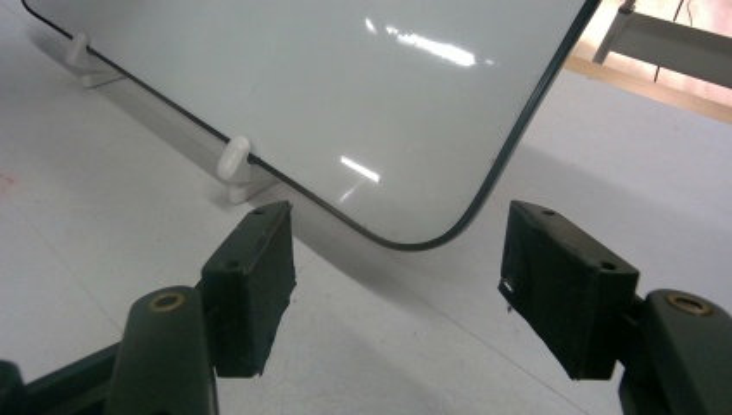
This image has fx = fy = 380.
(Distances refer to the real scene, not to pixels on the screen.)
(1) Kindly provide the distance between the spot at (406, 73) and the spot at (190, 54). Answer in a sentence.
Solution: The straight-line distance between the spot at (406, 73) and the spot at (190, 54) is 0.130 metres.
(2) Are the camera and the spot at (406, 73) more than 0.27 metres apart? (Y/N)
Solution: N.
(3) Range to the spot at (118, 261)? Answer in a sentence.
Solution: Seen from the camera, the spot at (118, 261) lies at a depth of 0.171 metres.
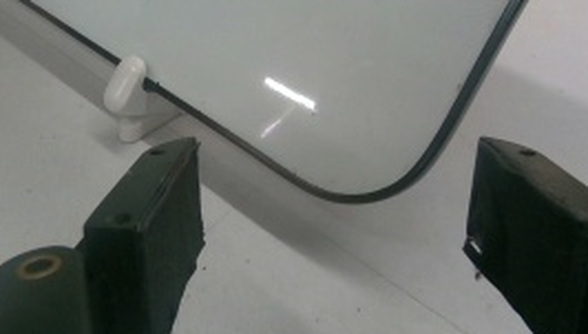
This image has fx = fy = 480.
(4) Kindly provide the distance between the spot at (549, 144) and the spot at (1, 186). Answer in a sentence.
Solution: The straight-line distance between the spot at (549, 144) and the spot at (1, 186) is 0.231 metres.
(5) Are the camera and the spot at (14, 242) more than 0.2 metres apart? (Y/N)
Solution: N.
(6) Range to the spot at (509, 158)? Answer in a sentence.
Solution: Seen from the camera, the spot at (509, 158) lies at a depth of 0.089 metres.
